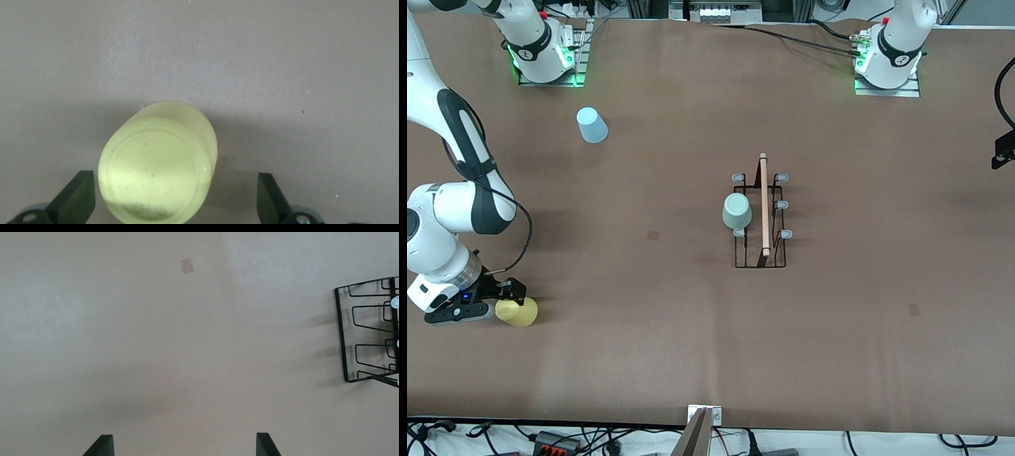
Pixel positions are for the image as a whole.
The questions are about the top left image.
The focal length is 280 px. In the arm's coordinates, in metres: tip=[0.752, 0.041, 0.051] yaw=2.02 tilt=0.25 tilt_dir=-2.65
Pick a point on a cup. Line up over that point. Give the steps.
Cup: pixel (158, 168)
Going straight down, the gripper lands at: (178, 179)
Error right in the picture ≈ -0.006 m
Error up in the picture ≈ 0.012 m
Picture right, in the arm's axes = (cos(yaw), sin(yaw)) = (cos(2.02), sin(2.02)) = (-0.434, 0.901)
Picture up, in the arm's axes = (-sin(yaw), cos(yaw)) = (-0.901, -0.434)
Move = error right × picture right + error up × picture up = -0.006 × (-0.434, 0.901) + 0.012 × (-0.901, -0.434) = (-0.008, -0.011) m
Target = tip + move = (0.752, 0.041) + (-0.008, -0.011) = (0.744, 0.030) m
Distance to move = √((-0.008)² + (-0.011)²) = 0.014 m
Already lined up (within 0.02 m)? 0.014 < 0.02, so yes
